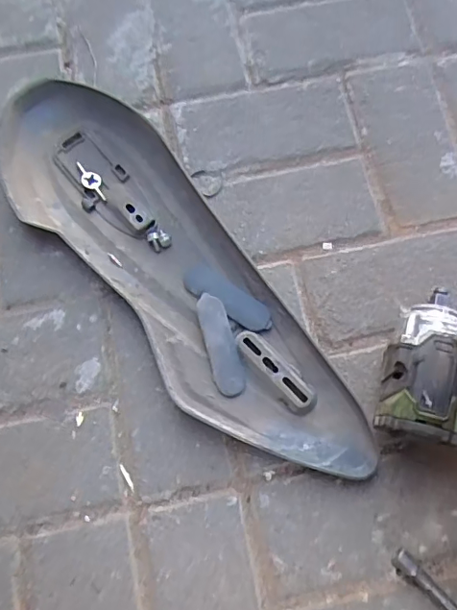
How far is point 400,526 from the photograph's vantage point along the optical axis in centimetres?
45.9

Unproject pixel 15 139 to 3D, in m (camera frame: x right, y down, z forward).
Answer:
(-0.216, -0.168, 0.541)

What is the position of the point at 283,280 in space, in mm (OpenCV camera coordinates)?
(54, -23, 519)

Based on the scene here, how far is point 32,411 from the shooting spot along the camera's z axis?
0.49 meters

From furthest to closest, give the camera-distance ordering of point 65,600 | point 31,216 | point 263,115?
point 263,115, point 31,216, point 65,600

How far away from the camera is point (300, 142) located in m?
0.56

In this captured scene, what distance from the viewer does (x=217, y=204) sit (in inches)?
21.24

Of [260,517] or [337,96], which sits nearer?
[260,517]

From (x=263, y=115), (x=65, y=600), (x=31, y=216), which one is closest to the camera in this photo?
(x=65, y=600)

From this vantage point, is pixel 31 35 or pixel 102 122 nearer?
pixel 102 122

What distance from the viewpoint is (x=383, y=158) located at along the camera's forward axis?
55.0 centimetres

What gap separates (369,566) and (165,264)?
1.055ft

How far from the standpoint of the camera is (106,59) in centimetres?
58.6

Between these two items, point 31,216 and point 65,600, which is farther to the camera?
point 31,216

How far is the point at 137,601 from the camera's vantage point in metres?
0.45

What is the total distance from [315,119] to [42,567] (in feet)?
1.62

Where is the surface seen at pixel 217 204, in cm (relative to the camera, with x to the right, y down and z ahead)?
(-1.1, -10.2, 54.0)

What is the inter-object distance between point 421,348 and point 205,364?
185mm

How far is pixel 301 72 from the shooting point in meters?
0.58

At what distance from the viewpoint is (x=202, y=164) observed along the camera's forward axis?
549 mm

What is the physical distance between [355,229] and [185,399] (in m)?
0.24

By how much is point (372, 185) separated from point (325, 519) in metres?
0.32

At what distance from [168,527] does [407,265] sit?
326 mm
